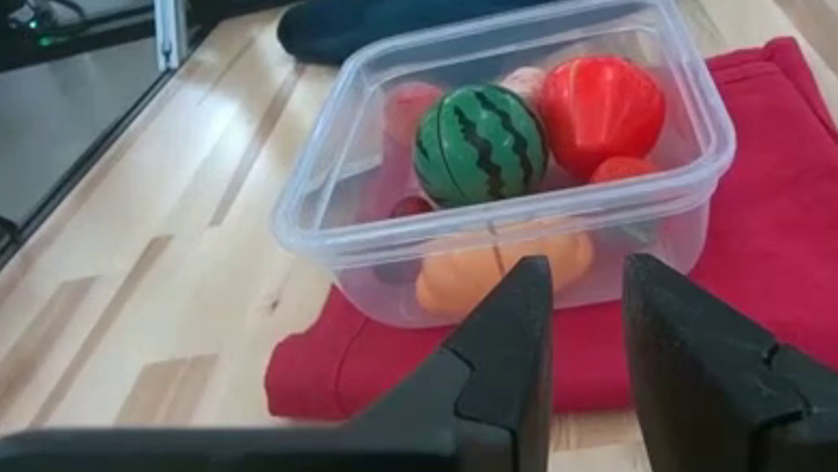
To slide the red toy fruit at column 601, row 101 toward the centre of the photo, which side of it should you push on, right or left? right
Does the red toy fruit at column 601, row 101 appear somewhere other than left of the photo's centre? yes
